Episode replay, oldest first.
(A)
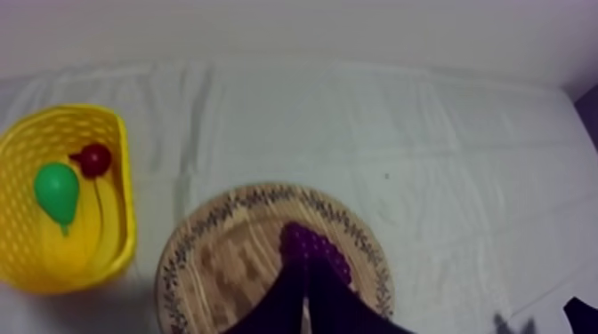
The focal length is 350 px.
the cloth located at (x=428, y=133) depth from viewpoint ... 0.652 metres
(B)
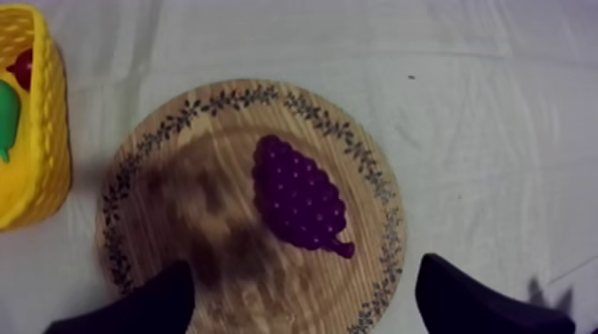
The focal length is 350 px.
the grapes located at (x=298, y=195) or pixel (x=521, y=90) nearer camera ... the grapes located at (x=298, y=195)
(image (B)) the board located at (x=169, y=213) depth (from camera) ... 0.350 metres
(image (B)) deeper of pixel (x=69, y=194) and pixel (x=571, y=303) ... pixel (x=571, y=303)
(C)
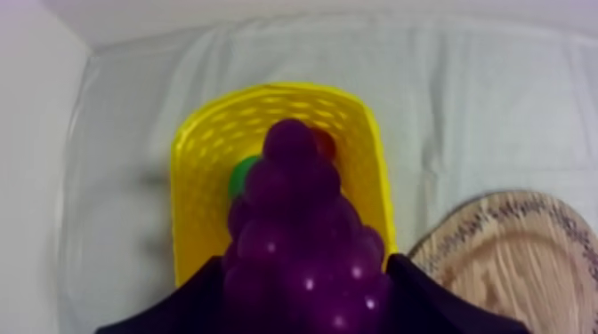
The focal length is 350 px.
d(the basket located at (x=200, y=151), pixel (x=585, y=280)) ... 0.521 metres
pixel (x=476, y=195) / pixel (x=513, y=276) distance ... 0.118 metres
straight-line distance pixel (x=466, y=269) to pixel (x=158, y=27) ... 0.558 metres
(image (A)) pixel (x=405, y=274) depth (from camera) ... 0.502 metres
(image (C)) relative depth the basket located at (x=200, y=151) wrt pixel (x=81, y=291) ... -0.057 metres
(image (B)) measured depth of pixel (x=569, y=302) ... 0.419 metres
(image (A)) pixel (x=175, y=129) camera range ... 0.526 metres
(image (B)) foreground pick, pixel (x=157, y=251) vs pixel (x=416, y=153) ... pixel (x=157, y=251)
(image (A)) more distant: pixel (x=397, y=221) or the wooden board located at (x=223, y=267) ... pixel (x=397, y=221)
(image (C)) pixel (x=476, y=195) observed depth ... 0.387 metres
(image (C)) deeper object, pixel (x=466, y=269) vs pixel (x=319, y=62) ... pixel (x=319, y=62)
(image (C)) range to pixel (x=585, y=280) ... 0.329 metres
